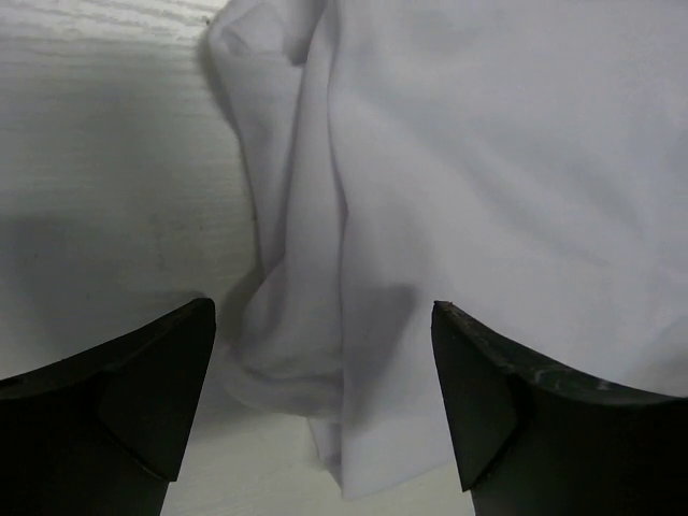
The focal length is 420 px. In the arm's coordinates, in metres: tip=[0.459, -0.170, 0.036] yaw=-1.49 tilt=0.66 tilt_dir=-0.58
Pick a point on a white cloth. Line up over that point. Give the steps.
White cloth: pixel (481, 155)
Going straight down, the gripper lands at: (301, 288)
Offset right in the image ~ 0.080 m
Offset up in the image ~ 0.047 m
Image right, in the arm's axes = (cos(yaw), sin(yaw)) = (cos(-1.49), sin(-1.49)) = (0.081, -0.997)
Image up, in the arm's axes = (-sin(yaw), cos(yaw)) = (0.997, 0.081)
Move = offset right * image right + offset up * image up = 0.080 * (0.081, -0.997) + 0.047 * (0.997, 0.081) = (0.053, -0.076) m
Target = tip + move = (0.459, -0.170) + (0.053, -0.076) = (0.512, -0.246) m
Distance to move = sqrt(0.053**2 + (-0.076)**2) = 0.093 m
Lined up to begin with (within 0.02 m)? 0.093 >= 0.02, so no
